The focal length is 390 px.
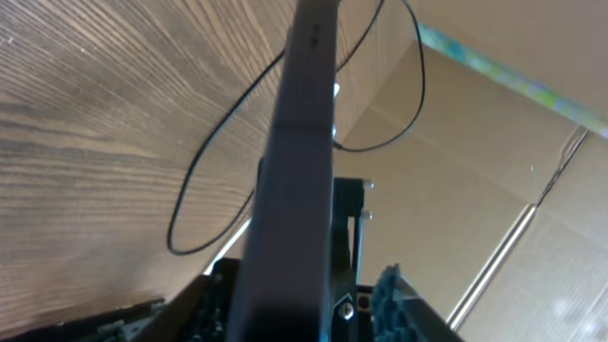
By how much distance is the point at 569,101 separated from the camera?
0.868 metres

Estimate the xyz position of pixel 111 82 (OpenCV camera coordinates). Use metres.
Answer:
(-0.138, -0.063, 0.267)

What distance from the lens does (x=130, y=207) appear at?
1.233ft

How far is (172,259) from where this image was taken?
0.530 metres

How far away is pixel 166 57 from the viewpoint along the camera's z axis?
29.9 centimetres

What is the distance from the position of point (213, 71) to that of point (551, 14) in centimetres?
62.8

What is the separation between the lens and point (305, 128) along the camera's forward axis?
0.084 meters

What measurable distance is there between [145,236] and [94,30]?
0.863ft

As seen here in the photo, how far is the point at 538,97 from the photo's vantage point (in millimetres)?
912

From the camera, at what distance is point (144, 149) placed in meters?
0.342

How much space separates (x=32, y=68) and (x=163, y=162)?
173 mm

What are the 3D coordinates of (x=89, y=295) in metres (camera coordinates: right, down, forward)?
(-0.230, 0.133, 0.405)

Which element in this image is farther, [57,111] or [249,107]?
[249,107]

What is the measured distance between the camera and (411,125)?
947 millimetres

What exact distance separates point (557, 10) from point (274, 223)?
78.0 cm

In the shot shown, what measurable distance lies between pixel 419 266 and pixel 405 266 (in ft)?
0.104

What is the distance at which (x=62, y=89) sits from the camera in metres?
0.238

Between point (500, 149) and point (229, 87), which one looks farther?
point (500, 149)

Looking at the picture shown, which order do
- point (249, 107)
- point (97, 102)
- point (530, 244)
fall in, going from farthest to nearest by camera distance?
point (530, 244), point (249, 107), point (97, 102)

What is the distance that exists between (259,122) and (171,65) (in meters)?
0.209

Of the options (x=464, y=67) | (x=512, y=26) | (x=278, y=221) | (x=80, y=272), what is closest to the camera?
(x=278, y=221)

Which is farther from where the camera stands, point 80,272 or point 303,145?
point 80,272

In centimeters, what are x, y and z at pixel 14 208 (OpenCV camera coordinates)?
(-20.3, 2.6, 26.0)
